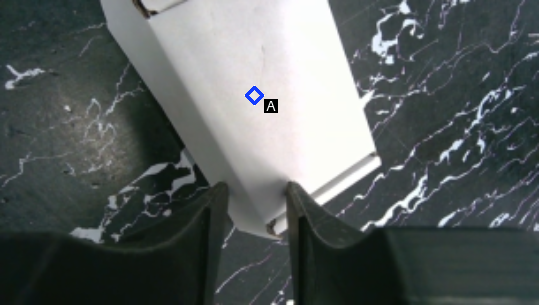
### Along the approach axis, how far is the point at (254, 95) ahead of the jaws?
0.023 m

